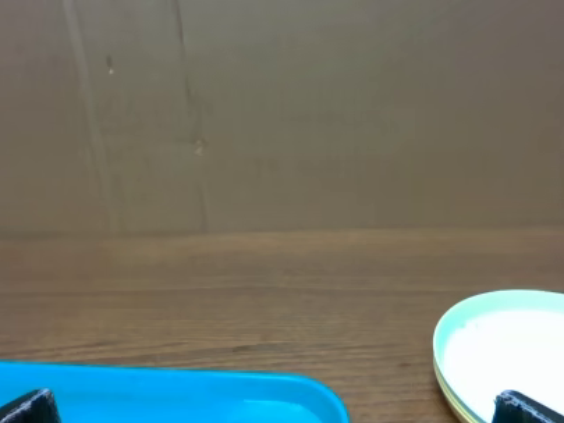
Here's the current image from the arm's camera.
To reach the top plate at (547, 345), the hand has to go right.
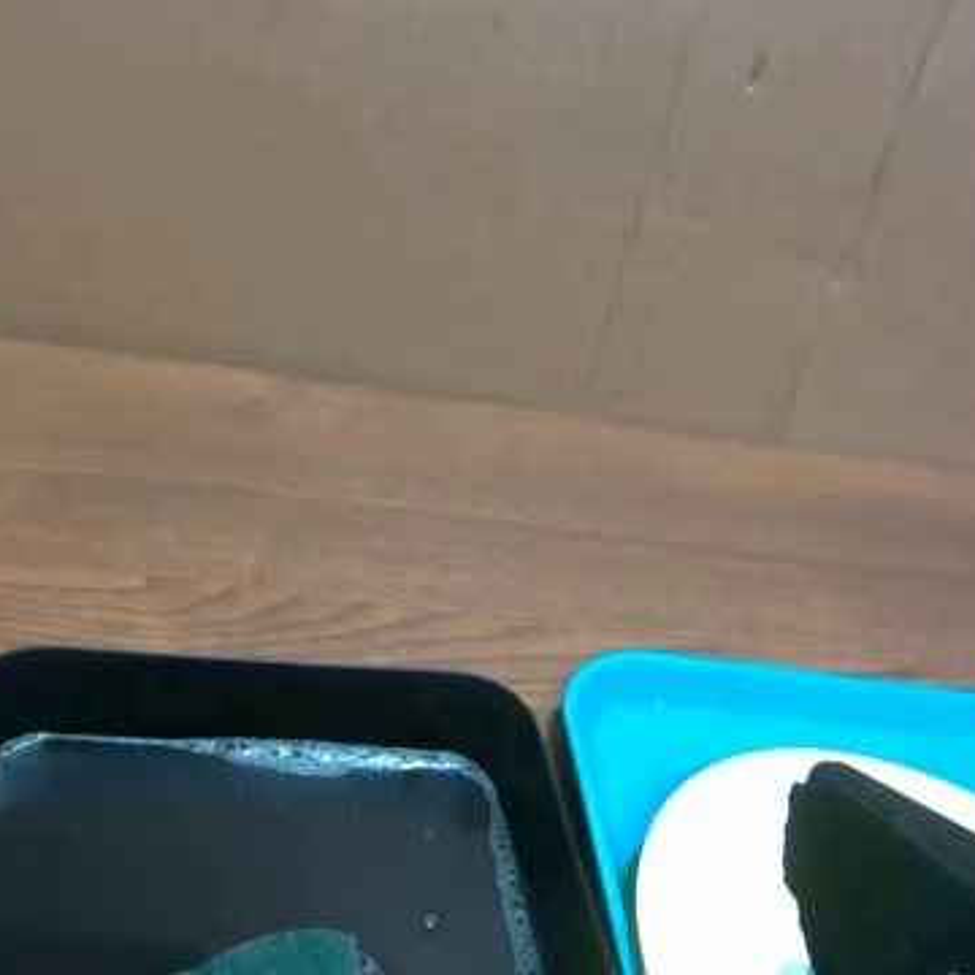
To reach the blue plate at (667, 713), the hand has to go right.
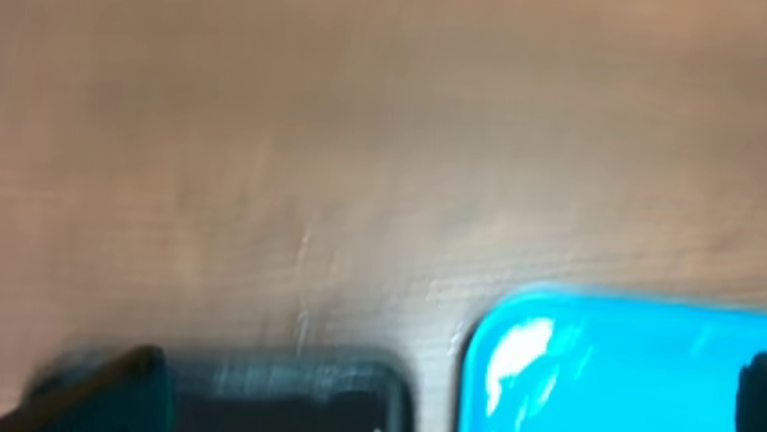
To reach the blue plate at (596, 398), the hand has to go right.
